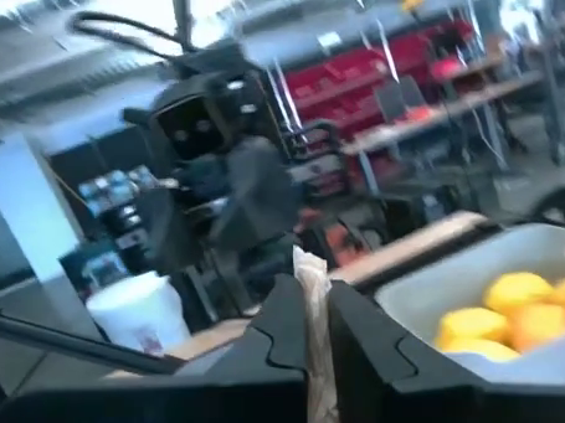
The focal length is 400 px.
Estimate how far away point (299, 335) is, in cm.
7.3
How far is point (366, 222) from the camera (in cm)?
251.5
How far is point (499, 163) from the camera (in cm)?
356.0
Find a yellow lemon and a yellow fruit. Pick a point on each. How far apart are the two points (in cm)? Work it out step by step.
Yellow lemon: pixel (474, 321), depth ≈ 36.5 cm
Yellow fruit: pixel (522, 289), depth ≈ 37.4 cm
Gap across the image ≈ 5.6 cm
Depth gap = 37.4 − 36.5 = 0.9 cm
Distance = √(gap across the image² + depth gap²) = √(5.6² + 0.9²) = 5.7 cm
